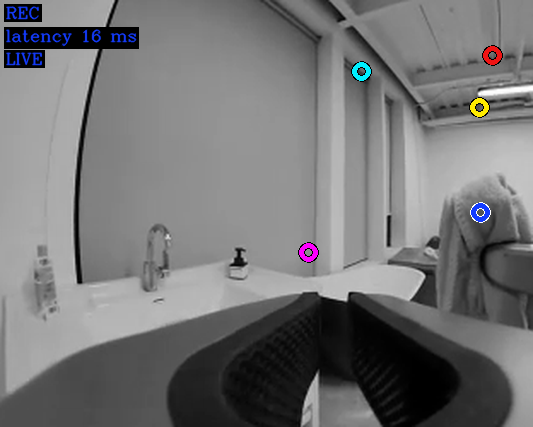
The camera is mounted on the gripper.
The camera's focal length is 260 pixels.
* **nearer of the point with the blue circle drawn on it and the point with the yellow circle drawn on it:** the point with the blue circle drawn on it
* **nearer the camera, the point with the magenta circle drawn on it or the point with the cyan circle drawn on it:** the point with the magenta circle drawn on it
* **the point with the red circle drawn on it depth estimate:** 2.01 m
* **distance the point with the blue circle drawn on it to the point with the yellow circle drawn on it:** 4.93 m
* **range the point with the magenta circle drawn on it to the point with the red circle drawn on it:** 3.29 m
